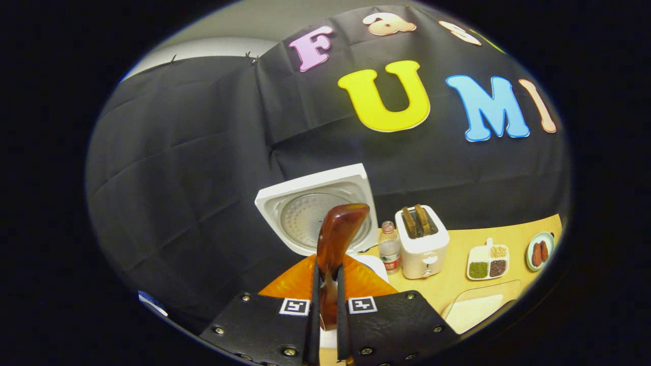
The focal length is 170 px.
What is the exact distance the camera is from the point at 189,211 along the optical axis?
0.50m

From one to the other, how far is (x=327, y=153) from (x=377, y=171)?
8.60 inches

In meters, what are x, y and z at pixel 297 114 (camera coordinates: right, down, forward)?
(-0.131, -0.360, 0.650)

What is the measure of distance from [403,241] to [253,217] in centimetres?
69.5

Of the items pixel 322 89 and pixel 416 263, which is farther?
pixel 322 89

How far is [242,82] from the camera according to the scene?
640 millimetres

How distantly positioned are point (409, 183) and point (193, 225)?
35.61 inches

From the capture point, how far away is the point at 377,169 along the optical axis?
601 millimetres

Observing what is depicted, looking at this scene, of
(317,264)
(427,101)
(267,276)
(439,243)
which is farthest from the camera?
(267,276)

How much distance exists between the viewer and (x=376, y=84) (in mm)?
454

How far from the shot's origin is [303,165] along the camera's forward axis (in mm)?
742

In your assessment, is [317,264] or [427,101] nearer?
[317,264]

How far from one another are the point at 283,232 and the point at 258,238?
538mm

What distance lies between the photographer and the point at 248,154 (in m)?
0.74

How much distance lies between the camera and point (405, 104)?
1.468 ft

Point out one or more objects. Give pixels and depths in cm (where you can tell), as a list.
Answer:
- spoon [335, 239]: 9.0 cm
- open lid [315, 209]: 30.1 cm
- small bottle [389, 249]: 36.1 cm
- white toaster [422, 241]: 31.7 cm
- wooden table [457, 290]

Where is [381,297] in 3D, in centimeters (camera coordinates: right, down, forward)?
(2.9, 6.6, 6.3)

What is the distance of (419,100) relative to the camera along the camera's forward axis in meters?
0.41
